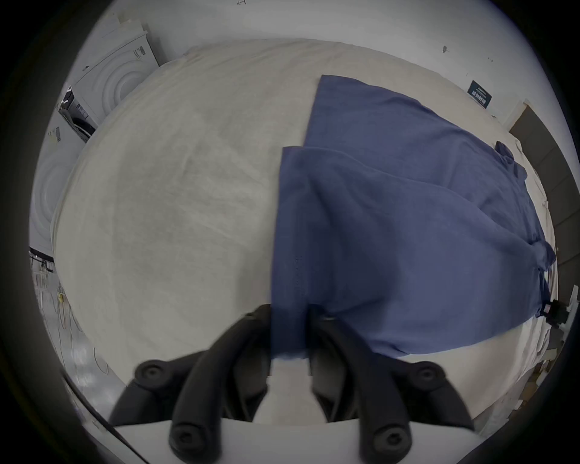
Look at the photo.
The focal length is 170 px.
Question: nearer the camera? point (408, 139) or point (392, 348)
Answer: Point (392, 348).

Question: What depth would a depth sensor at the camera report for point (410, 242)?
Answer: Around 12 cm.

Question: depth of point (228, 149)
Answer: Around 14 cm.

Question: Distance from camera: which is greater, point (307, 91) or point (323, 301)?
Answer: Point (307, 91).

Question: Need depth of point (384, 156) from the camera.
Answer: Around 14 cm.

